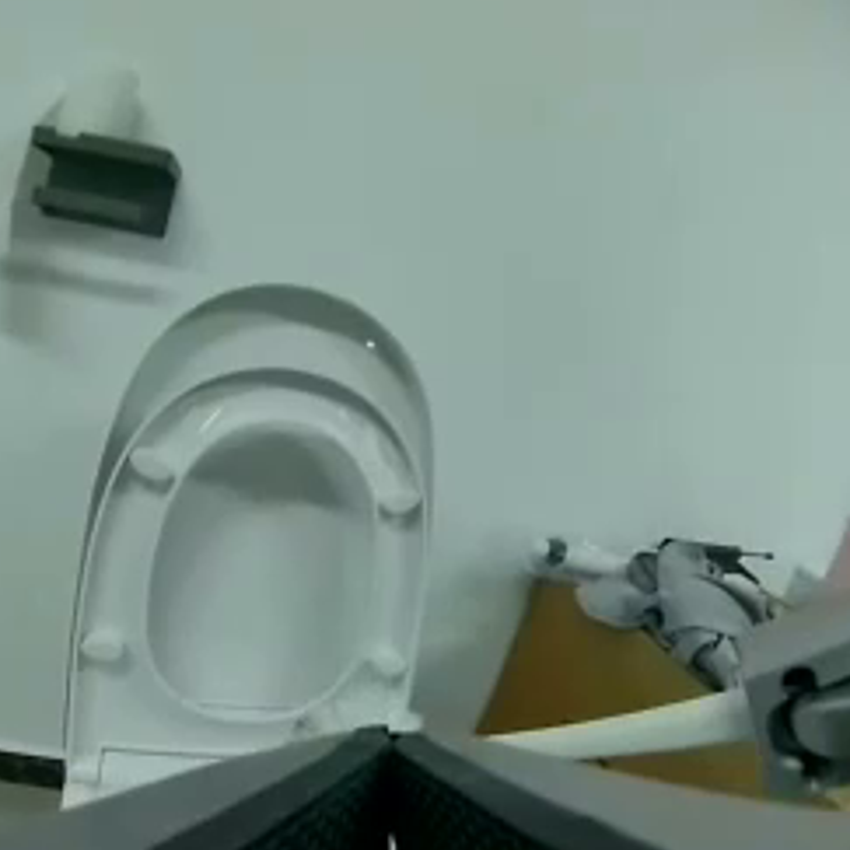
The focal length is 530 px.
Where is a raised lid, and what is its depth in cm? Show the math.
Position in the image: (260, 547)
Opposite edges: (86, 539), (425, 561)
Size in the image = √((425 - 86)² + (561 - 539)²) = 340 px
True size ≈ 34.7 cm
Depth = focal length · true size / size in the image = 530 · 34.7 / 340 = 54.1 cm
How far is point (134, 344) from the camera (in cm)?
68.4
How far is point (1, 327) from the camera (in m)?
0.635
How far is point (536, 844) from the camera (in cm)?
6.3
